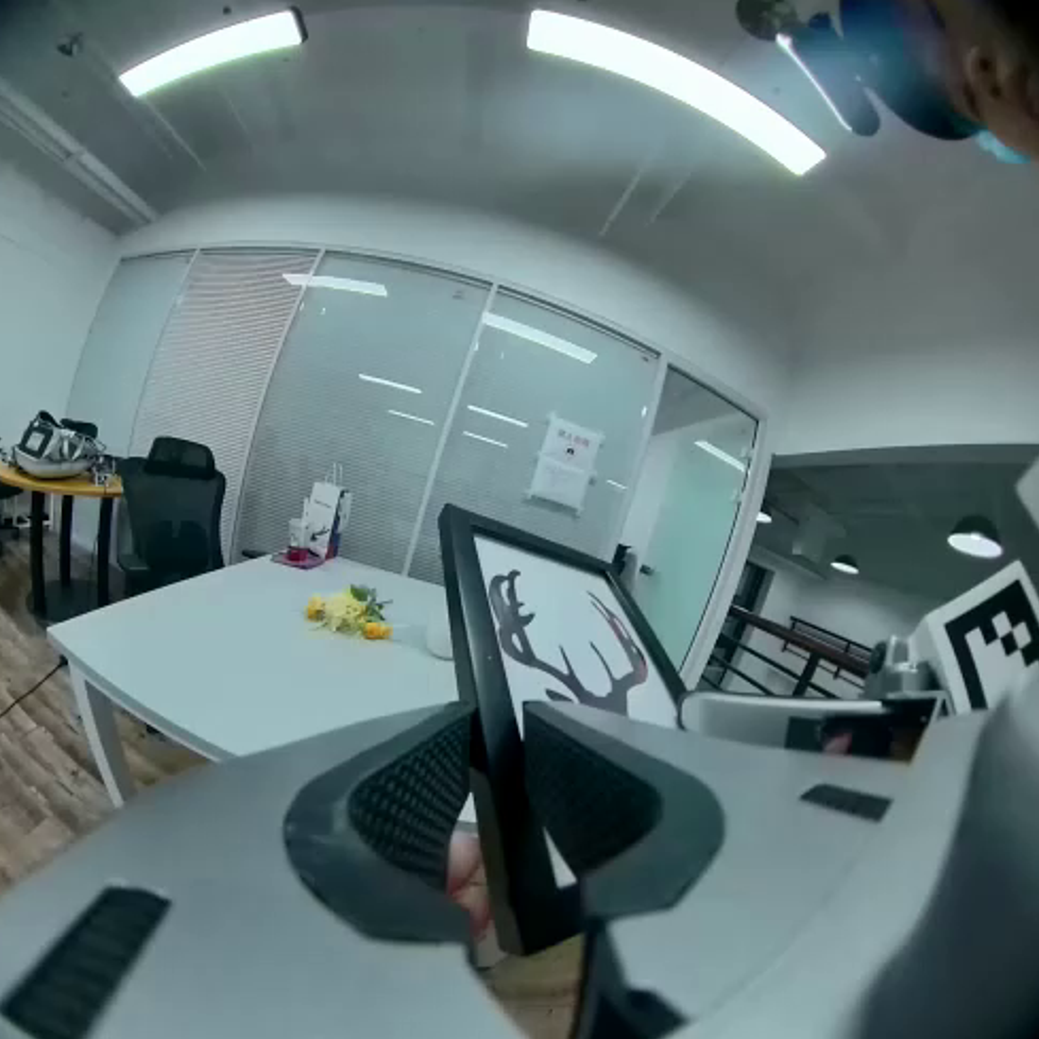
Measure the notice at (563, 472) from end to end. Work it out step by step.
Physical span ≈ 46.9 cm
Edges: (553, 503), (579, 426)
Span in pixels = √((579 - 553)² + (503 - 426)²) = 81 px
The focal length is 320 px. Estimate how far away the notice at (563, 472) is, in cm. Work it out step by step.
Depth = focal length × physical span / span in pixels = 320 × 46.9 / 81 = 185.3 cm
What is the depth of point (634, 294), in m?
1.650
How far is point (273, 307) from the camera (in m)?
1.514
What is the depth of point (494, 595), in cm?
15.0
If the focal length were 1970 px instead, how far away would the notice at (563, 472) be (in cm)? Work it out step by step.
Depth = focal length × physical span / span in pixels = 1970 × 46.9 / 81 = 1140.7 cm
